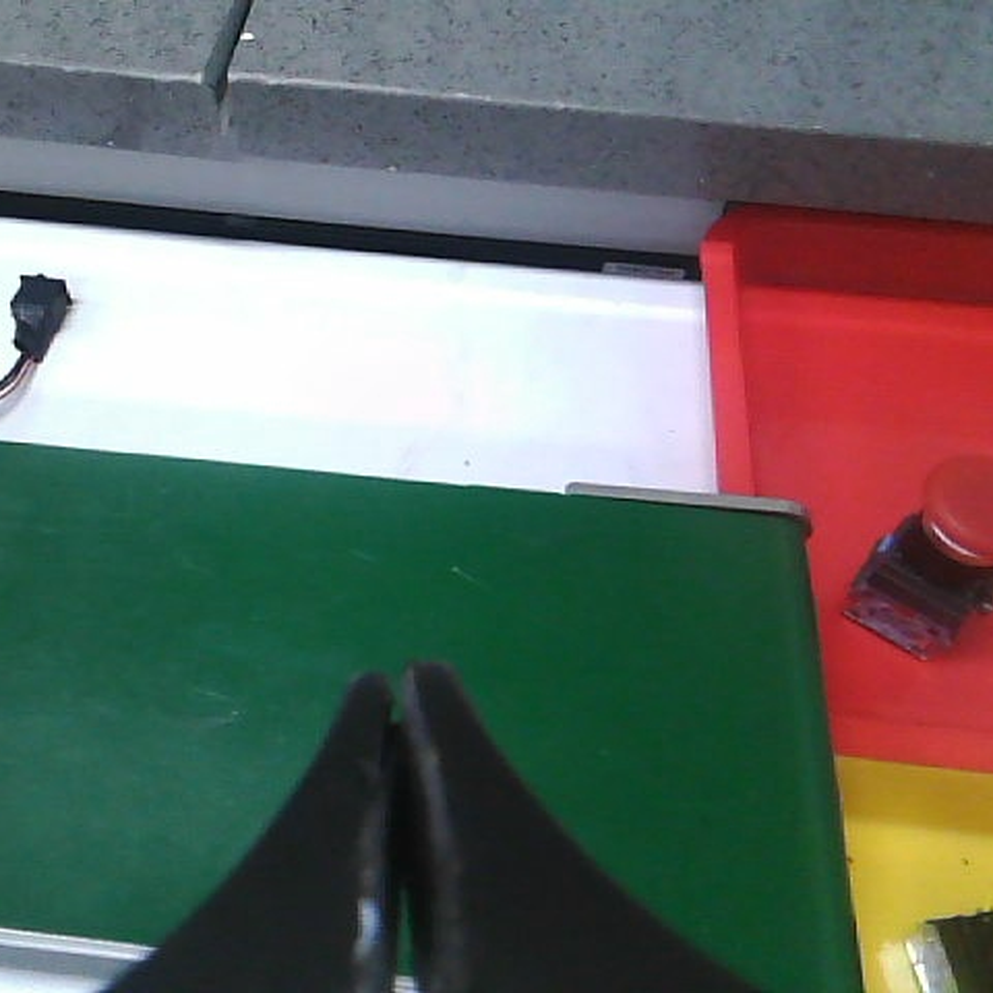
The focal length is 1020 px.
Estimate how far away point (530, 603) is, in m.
0.31
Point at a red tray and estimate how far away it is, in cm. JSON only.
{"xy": [882, 346], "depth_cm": 46.3}
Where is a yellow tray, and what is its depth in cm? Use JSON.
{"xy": [946, 843], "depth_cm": 34.0}
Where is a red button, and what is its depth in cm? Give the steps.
Position in the image: (983, 512)
Endpoints: (986, 458), (986, 565)
Span in pixels = 565 − 458 = 107 px
Real span ≈ 3.6 cm
Distance = focal length × real span / span in pixels = 1020 × 3.6 / 107 = 34.3 cm
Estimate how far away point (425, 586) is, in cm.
31.6
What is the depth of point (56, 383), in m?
0.45
